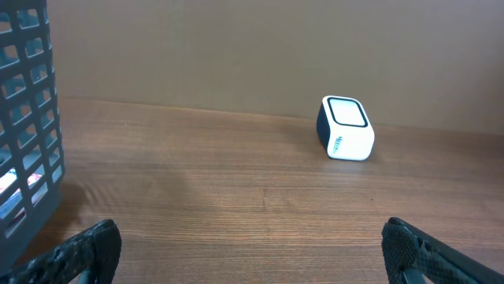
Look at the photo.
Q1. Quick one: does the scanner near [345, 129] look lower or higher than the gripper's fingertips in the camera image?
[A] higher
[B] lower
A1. [A] higher

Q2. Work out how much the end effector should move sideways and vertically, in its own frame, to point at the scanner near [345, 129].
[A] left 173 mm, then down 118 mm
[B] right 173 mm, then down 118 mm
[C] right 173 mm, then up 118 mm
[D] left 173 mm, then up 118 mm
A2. [B] right 173 mm, then down 118 mm

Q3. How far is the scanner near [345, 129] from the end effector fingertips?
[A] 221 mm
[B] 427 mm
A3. [B] 427 mm

